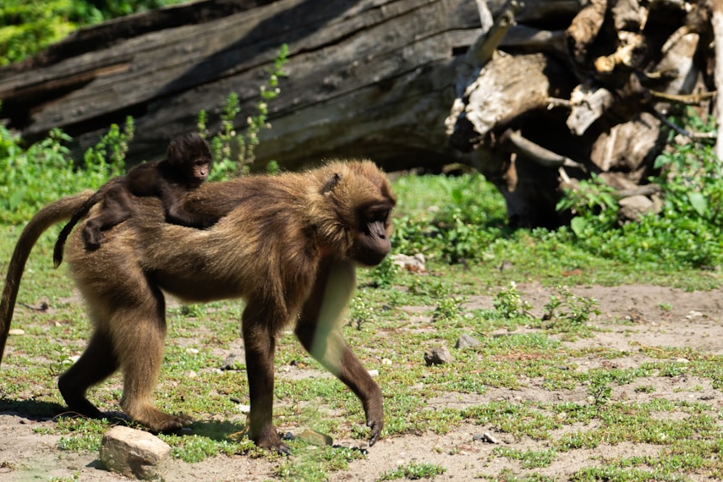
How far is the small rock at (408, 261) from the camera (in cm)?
1940.6
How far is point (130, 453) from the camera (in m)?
9.79
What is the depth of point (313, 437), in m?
10.81
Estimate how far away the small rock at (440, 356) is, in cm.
1366.4
